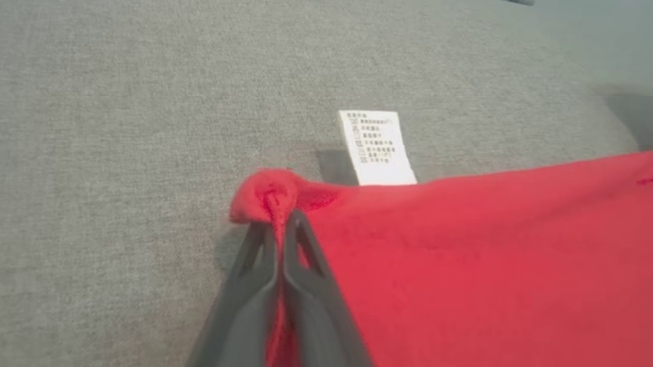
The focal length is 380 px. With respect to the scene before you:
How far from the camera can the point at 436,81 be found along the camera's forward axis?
235 mm

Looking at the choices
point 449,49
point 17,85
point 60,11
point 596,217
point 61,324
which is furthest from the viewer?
point 449,49

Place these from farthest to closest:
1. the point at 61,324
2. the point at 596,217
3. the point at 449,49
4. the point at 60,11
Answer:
the point at 449,49 → the point at 596,217 → the point at 60,11 → the point at 61,324

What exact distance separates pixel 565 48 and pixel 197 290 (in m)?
0.374

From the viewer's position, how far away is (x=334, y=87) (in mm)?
196

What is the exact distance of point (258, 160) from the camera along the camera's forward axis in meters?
0.151

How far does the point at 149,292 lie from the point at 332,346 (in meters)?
0.068

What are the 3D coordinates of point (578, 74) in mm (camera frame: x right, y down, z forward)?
(203, -88, 323)

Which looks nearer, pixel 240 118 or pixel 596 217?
pixel 240 118

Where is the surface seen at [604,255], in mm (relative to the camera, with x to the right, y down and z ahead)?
(123, 32, 176)

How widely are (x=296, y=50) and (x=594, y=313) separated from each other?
0.588 feet

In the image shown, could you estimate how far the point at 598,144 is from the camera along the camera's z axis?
257 mm

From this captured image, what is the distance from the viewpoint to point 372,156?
145 millimetres

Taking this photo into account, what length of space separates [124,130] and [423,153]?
13.4cm

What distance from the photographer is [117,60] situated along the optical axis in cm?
15.7

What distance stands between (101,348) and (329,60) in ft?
0.566

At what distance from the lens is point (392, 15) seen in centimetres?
27.3

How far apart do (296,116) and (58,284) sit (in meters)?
0.114

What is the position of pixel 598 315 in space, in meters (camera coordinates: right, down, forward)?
(0.105, 0.052, 0.153)

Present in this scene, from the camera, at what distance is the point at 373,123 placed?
0.494 feet

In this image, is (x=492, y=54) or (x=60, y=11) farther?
(x=492, y=54)

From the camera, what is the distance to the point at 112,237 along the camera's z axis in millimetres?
113

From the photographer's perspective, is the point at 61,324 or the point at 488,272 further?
the point at 488,272
